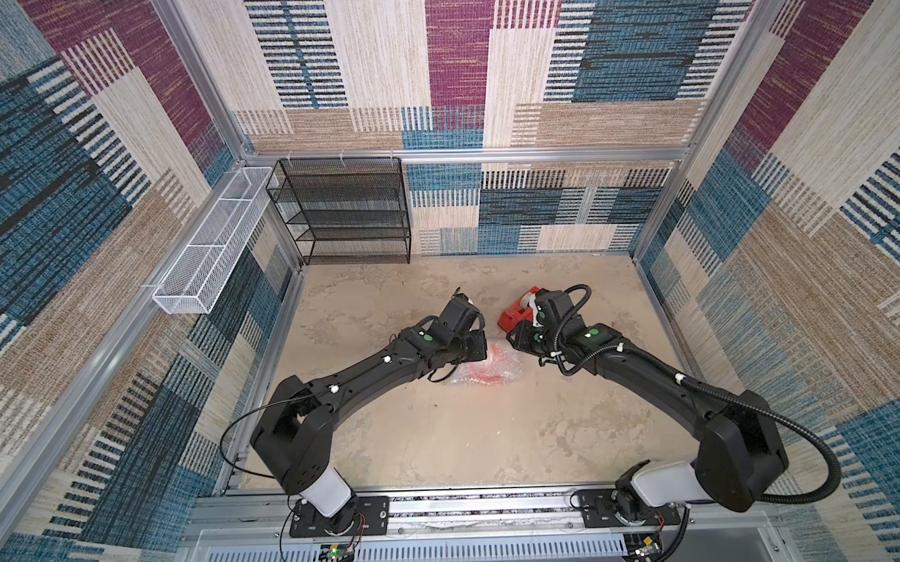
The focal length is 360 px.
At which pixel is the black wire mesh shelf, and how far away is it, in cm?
(341, 211), 111.8 cm
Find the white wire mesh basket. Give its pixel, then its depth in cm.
(197, 279), 72.1 cm
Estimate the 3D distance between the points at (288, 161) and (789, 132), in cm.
111.2
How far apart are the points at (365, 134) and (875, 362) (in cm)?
109.7
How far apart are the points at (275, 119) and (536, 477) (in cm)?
105.8
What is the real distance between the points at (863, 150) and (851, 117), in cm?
6.1
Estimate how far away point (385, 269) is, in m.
1.205
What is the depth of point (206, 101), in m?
0.820
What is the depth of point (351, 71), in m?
0.805
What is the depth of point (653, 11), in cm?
72.9
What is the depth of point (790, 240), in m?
0.693
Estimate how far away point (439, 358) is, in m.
0.612
